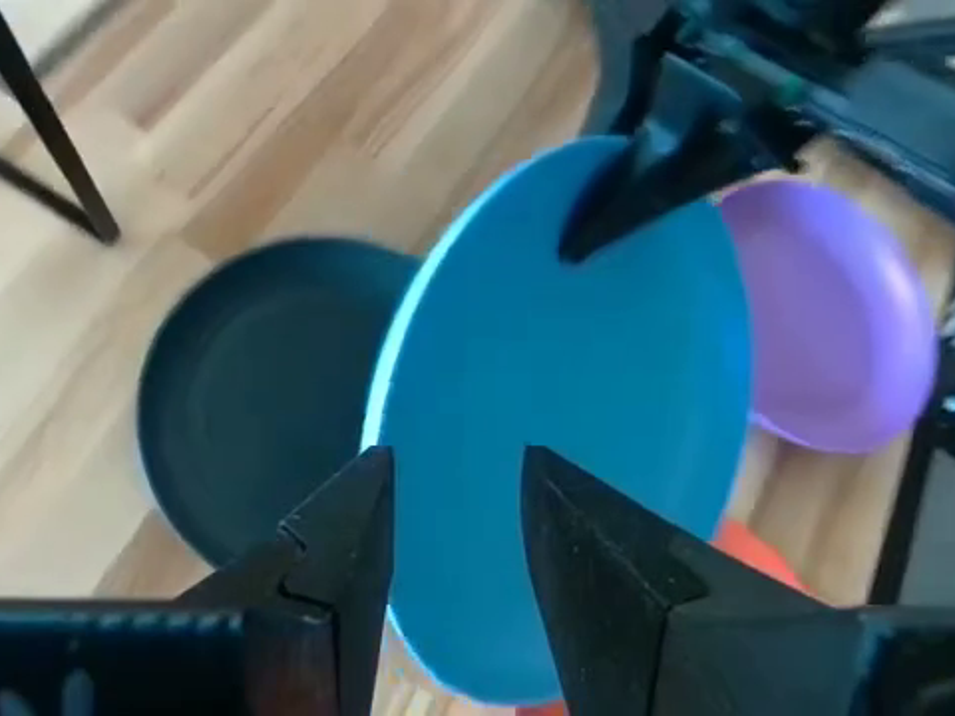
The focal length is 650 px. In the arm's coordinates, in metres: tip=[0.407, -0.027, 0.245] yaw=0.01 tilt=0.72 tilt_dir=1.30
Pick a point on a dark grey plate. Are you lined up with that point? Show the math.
Dark grey plate: at (269, 337)
Going straight down, the gripper lands at: (317, 553)
Offset right in the image ≈ -0.033 m
Offset up in the image ≈ 0.115 m
Image right, in the arm's axes = (cos(yaw), sin(yaw)) = (cos(0.01), sin(0.01)) = (1.000, 0.010)
Image up, in the arm's axes = (-sin(yaw), cos(yaw)) = (-0.010, 1.000)
Move = offset right × image right + offset up × image up = -0.033 × (1.000, 0.010) + 0.115 × (-0.010, 1.000) = (-0.034, 0.115) m
New position = tip + move = (0.407, -0.027) + (-0.034, 0.115) = (0.373, 0.088) m
Length of the move = √((-0.034)² + 0.115²) = 0.120 m
Lined up (within 0.02 m)? 0.120 ≥ 0.02, so no
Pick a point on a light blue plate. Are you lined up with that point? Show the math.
Light blue plate: at (573, 358)
Going straight down, the gripper lands at: (317, 553)
Offset right in the image ≈ 0.082 m
Offset up in the image ≈ 0.065 m
Image right, in the arm's axes = (cos(yaw), sin(yaw)) = (cos(0.01), sin(0.01)) = (1.000, 0.010)
Image up, in the arm's axes = (-sin(yaw), cos(yaw)) = (-0.010, 1.000)
Move = offset right × image right + offset up × image up = 0.082 × (1.000, 0.010) + 0.065 × (-0.010, 1.000) = (0.081, 0.066) m
New position = tip + move = (0.407, -0.027) + (0.081, 0.066) = (0.488, 0.039) m
Length of the move = √(0.081² + 0.066²) = 0.104 m
Lined up (within 0.02 m)? 0.104 ≥ 0.02, so no
